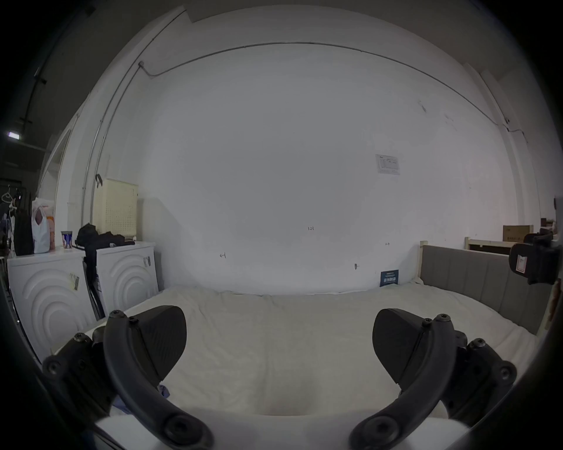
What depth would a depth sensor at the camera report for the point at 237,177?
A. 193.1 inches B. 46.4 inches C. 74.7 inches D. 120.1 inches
B
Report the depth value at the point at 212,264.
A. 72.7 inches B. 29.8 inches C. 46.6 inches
C
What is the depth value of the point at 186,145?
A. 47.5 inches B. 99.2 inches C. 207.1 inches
A
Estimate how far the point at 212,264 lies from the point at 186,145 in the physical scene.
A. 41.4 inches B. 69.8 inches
A
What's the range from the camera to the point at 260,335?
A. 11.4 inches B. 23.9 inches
B
